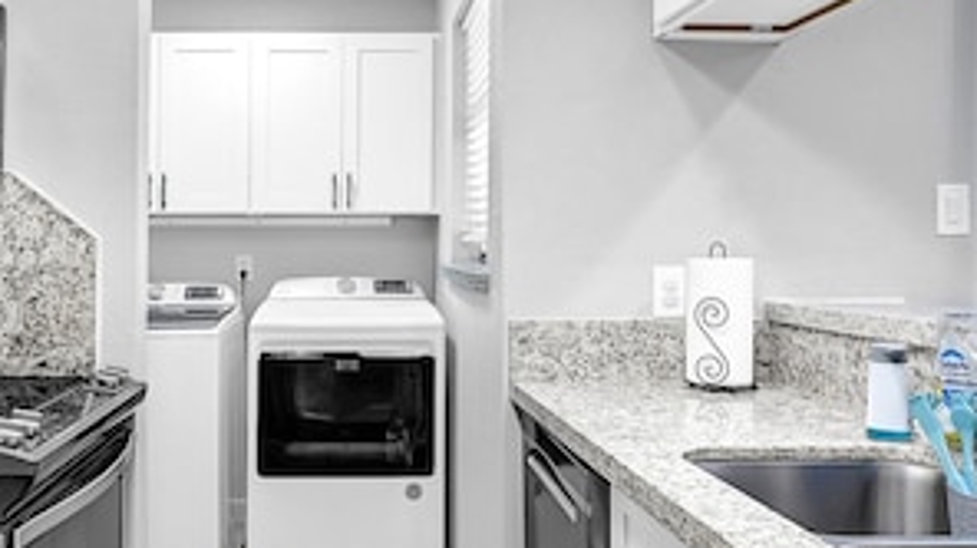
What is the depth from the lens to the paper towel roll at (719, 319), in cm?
227.5
